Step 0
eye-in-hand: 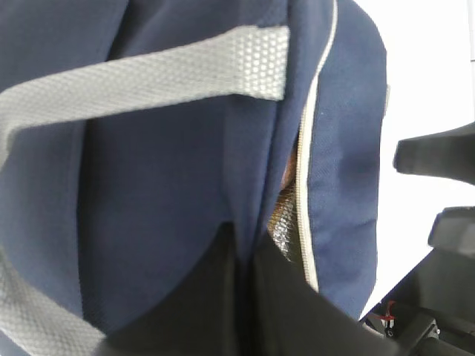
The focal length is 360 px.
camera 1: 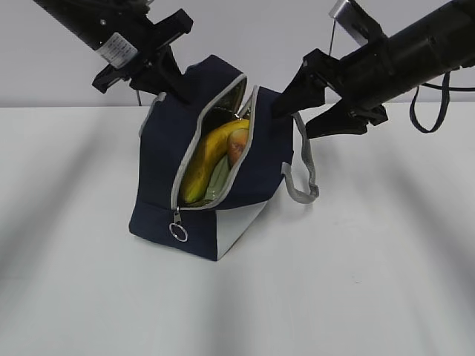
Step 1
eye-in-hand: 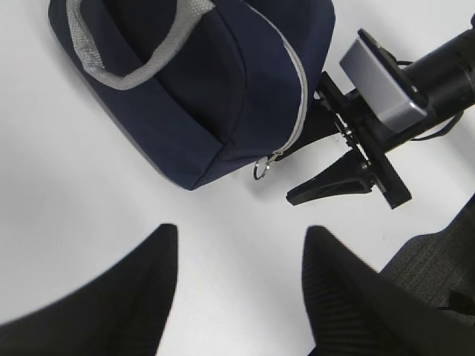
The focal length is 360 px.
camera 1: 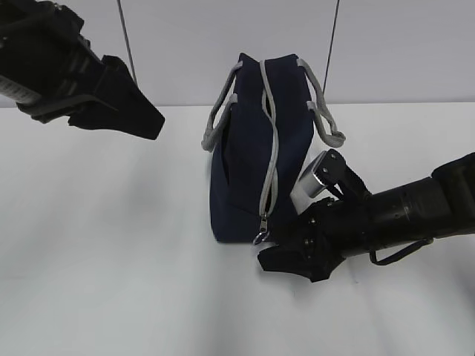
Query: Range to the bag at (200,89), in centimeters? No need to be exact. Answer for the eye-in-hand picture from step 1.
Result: about 26 cm
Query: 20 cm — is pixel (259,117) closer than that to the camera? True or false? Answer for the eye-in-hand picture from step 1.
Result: false
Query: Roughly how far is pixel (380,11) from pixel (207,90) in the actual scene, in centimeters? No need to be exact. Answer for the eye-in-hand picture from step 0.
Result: about 44 cm
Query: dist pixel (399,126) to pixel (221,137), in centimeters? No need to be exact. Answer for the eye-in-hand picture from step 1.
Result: about 13 cm
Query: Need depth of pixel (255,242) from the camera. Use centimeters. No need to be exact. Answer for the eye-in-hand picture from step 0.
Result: about 10 cm
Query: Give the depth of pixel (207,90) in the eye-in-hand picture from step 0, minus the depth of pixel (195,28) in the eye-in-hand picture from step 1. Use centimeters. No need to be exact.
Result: -12 cm
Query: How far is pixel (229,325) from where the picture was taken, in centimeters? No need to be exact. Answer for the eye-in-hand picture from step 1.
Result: about 37 cm
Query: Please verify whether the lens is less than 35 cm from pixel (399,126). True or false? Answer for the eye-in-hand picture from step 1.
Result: true
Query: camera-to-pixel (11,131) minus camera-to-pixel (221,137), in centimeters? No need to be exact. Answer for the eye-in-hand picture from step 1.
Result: about 10 cm
